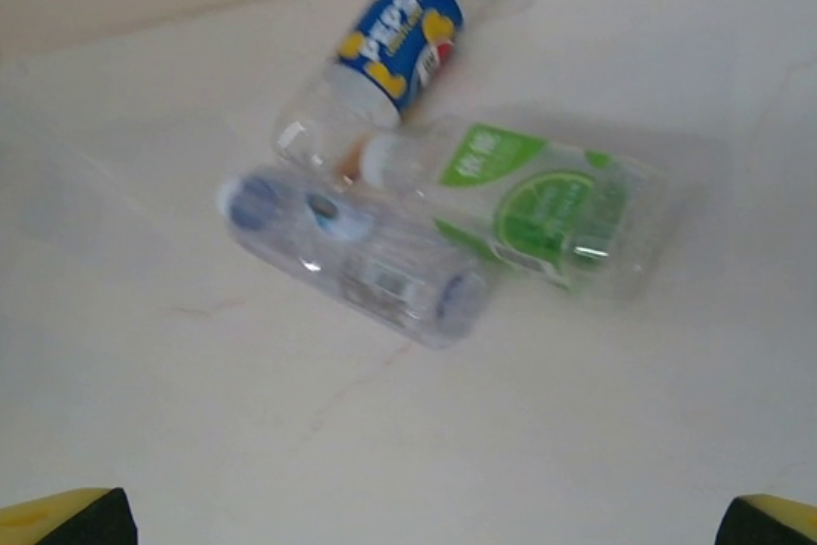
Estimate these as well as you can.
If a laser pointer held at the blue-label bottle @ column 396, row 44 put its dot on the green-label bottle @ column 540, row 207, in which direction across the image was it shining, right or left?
right

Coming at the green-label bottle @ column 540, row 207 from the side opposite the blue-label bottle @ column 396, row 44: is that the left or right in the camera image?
right

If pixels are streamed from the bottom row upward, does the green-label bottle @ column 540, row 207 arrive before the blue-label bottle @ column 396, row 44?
yes

